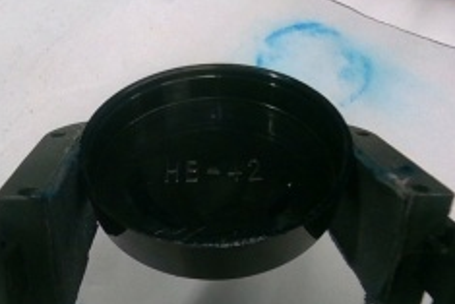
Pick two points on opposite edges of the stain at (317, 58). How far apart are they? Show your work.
Actual span ≈ 4.8 cm
Edge pixels: (268, 33), (368, 84)
Apparent span = sqrt((368 - 268)^2 + (84 - 33)^2) = 112 px
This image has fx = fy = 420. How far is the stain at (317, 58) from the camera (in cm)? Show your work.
Distance from the camera = focal length * actual span / apparent span = 420 * 4.8 / 112 = 18.0 cm
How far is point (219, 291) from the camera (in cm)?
13.2
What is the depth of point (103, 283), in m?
0.139
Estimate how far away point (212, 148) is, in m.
0.107
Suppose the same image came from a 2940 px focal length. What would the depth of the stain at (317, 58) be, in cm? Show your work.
Distance from the camera = focal length * actual span / apparent span = 2940 * 4.8 / 112 = 126.0 cm
